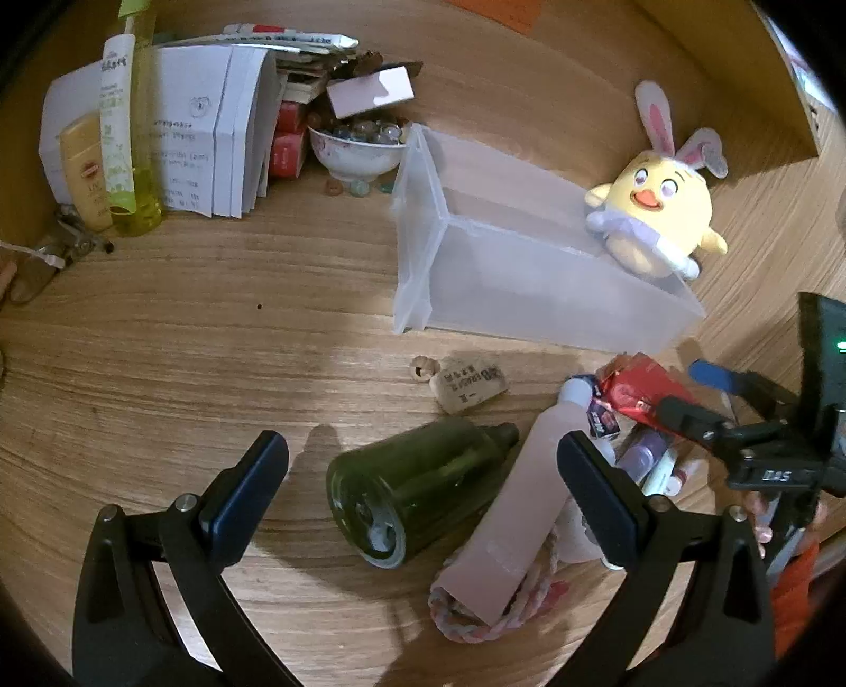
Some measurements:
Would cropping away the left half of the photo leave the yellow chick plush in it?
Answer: Yes.
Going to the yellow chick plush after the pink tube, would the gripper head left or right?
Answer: Right.
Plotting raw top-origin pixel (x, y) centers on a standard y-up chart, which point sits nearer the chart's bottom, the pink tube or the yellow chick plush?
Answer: The yellow chick plush.
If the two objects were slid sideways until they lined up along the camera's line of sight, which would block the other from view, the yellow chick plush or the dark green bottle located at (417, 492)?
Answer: The dark green bottle.
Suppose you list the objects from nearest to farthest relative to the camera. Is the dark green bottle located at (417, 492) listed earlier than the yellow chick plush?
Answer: Yes.
